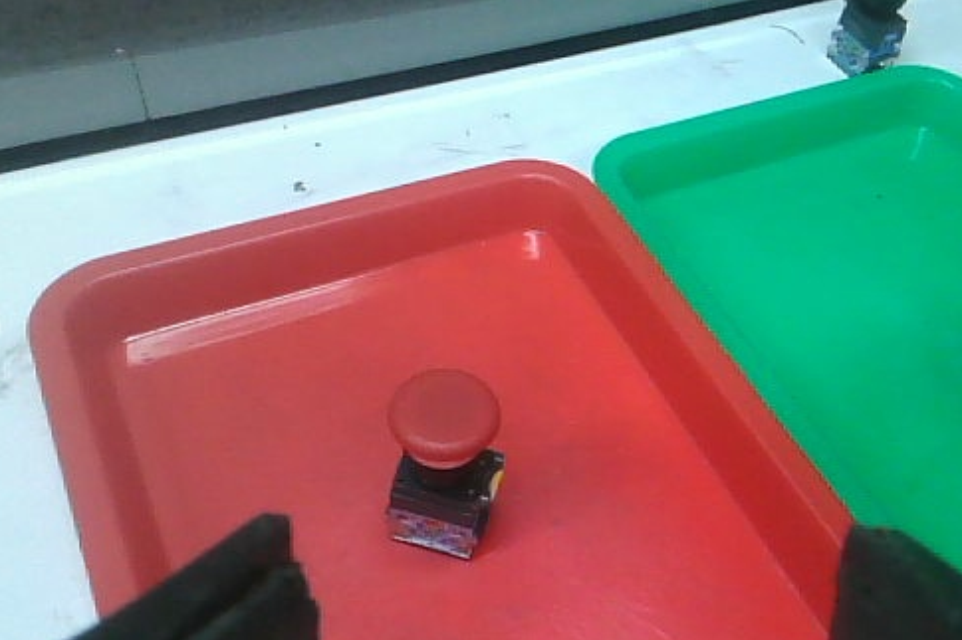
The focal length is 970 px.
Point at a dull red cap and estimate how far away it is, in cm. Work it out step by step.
Pixel: (441, 415)
Opposite edges: (404, 450), (483, 382)
Size in the image = √((483 - 404)² + (450 - 382)²) = 104 px
Physical size ≈ 3.6 cm
Distance from the camera = focal length × physical size / size in the image = 970 × 3.6 / 104 = 33.6 cm
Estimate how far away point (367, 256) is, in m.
0.467
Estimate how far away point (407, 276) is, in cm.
47.3
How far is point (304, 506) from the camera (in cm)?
38.6
